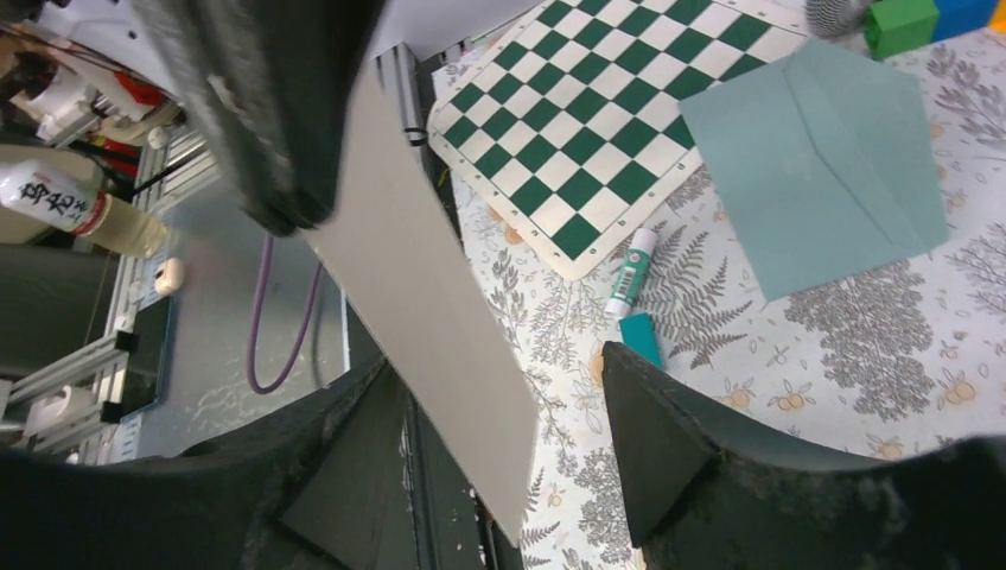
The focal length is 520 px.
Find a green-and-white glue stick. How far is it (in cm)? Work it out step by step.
Pixel: (630, 279)
Edge pixels: (616, 316), (649, 229)
Apparent size = sqrt((649 - 616)**2 + (316 - 229)**2) = 93 px
Actual size ~ 8.2 cm
Distance = focal length * actual size / apparent size = 520 * 8.2 / 93 = 45.8 cm
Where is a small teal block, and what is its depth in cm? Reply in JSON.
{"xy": [637, 325], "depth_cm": 42.0}
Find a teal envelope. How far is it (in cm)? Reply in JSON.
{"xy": [812, 127], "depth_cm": 43.1}
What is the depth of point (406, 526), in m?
0.45
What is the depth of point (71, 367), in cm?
74.3
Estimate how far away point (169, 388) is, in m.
0.66
